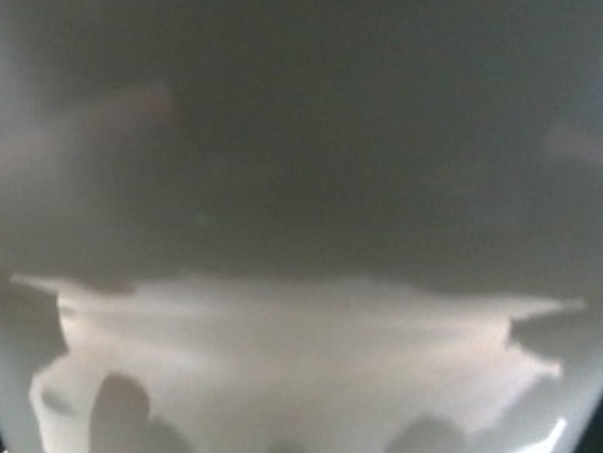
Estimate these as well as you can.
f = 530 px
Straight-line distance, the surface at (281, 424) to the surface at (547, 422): 3.2 cm.
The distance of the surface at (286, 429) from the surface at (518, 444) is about 2.8 cm.
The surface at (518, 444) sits 6.5 cm from the camera.
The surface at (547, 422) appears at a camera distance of 6.5 cm.
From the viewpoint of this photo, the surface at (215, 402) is 5.4 cm away.
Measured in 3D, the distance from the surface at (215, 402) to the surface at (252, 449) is 0.7 cm.
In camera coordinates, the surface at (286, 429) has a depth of 5.6 cm.
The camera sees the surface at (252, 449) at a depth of 5.6 cm.
